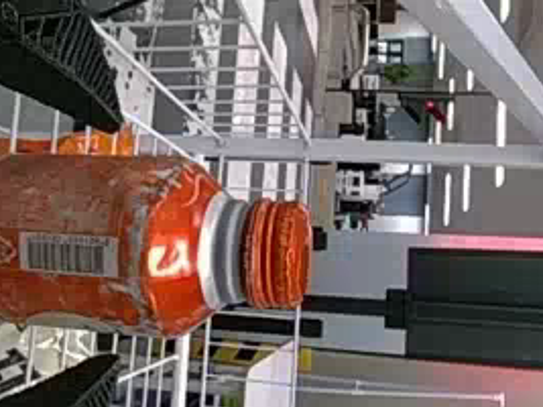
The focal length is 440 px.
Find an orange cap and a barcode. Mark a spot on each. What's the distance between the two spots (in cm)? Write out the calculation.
Orange cap: pixel (281, 253), depth ≈ 14.0 cm
Barcode: pixel (68, 253), depth ≈ 13.5 cm
Difference across the image ≈ 6.6 cm
Depth difference = 14.0 − 13.5 = 0.5 cm
Distance = √(difference across the image² + depth difference²) = √(6.6² + 0.5²) = 6.6 cm
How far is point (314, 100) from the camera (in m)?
6.295
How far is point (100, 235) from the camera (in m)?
0.133
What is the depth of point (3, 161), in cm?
15.7
